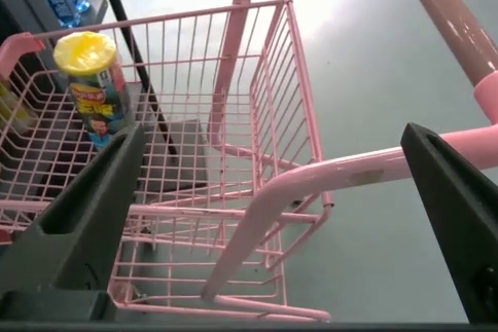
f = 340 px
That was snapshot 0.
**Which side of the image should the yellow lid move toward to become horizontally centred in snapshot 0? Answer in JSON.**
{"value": "right"}

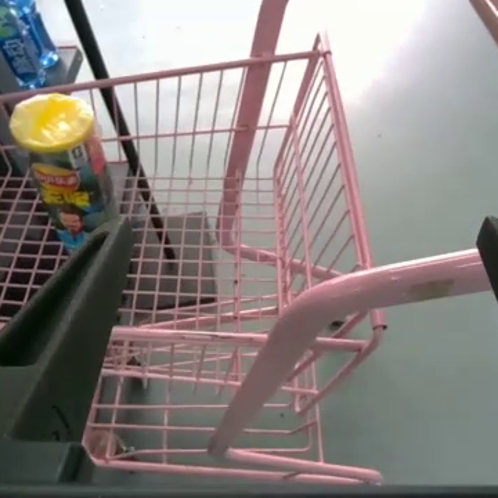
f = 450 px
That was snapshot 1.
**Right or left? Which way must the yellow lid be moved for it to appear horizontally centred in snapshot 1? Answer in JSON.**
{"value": "right"}

